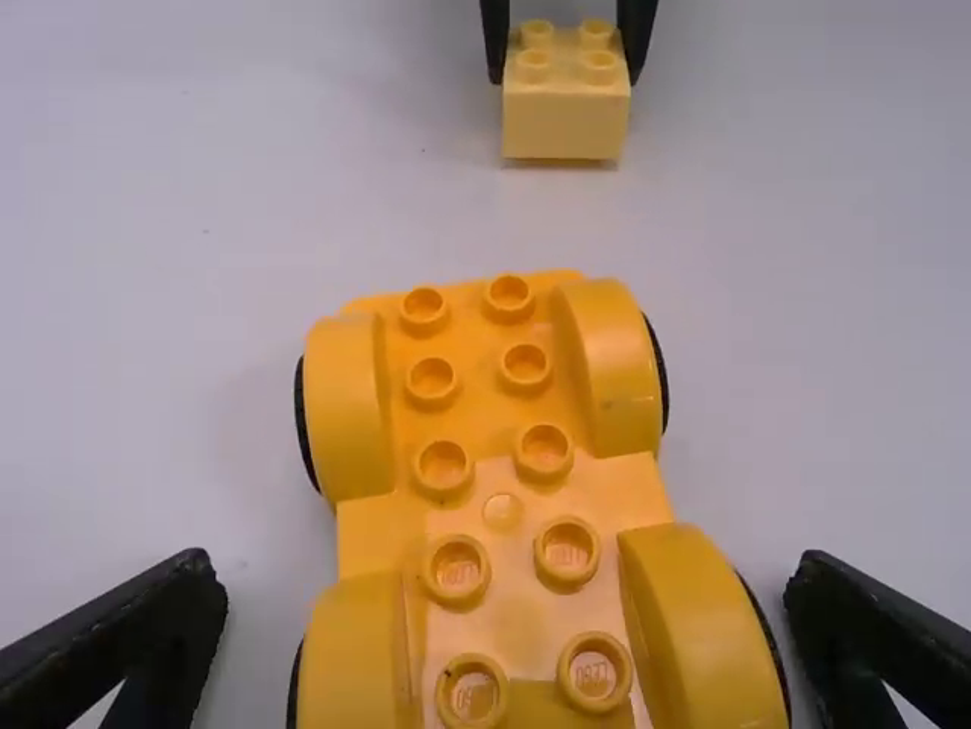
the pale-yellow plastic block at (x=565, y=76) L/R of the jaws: right
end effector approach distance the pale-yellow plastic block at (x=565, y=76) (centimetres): 10
